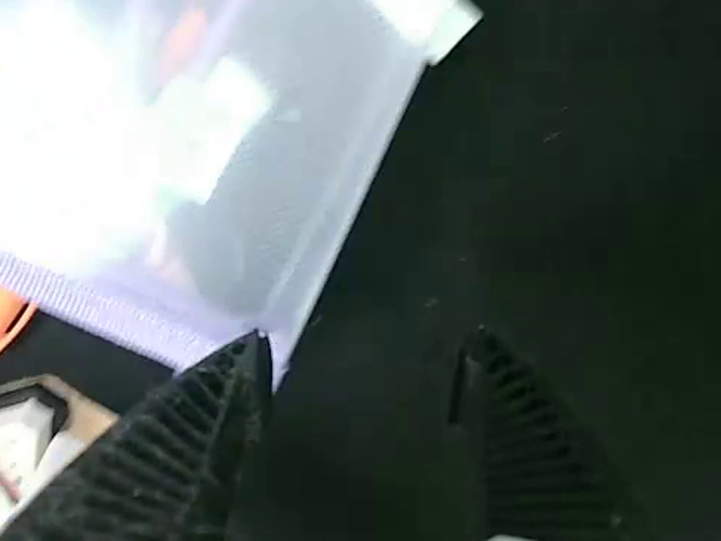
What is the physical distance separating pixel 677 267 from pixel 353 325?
0.366 feet

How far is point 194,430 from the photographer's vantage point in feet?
0.346

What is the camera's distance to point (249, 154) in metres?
0.208

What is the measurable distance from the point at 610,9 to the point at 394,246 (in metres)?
0.095

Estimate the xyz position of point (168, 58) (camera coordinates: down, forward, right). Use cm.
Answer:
(-6.3, 19.5, -5.7)

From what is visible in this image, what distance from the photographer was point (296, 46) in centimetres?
19.7

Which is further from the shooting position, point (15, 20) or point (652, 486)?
point (652, 486)

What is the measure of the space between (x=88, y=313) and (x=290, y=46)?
10.9cm

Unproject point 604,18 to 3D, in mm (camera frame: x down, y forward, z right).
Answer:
(-74, 202, 71)

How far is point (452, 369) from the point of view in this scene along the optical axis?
0.246 metres

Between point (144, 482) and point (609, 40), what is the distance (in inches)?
7.14

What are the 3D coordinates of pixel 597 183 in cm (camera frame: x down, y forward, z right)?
(-2.8, 22.2, 7.6)

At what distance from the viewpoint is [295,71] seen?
0.199 m

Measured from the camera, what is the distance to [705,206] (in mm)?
228

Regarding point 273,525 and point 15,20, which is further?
point 273,525

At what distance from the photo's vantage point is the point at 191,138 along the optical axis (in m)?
0.204

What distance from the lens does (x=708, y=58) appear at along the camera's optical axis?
20.9cm

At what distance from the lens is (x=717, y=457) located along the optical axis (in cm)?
27.0

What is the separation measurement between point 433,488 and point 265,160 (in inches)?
5.74

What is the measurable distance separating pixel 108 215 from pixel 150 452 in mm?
129
